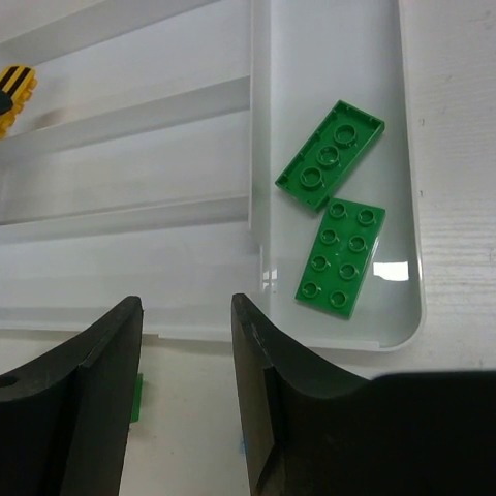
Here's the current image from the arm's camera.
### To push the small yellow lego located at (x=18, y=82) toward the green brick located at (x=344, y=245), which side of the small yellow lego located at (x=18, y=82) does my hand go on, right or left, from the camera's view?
left

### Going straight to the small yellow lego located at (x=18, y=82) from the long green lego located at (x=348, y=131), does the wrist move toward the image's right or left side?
left

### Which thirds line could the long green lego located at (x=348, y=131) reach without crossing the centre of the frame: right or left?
right

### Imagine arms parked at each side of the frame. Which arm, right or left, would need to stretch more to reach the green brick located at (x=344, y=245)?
left

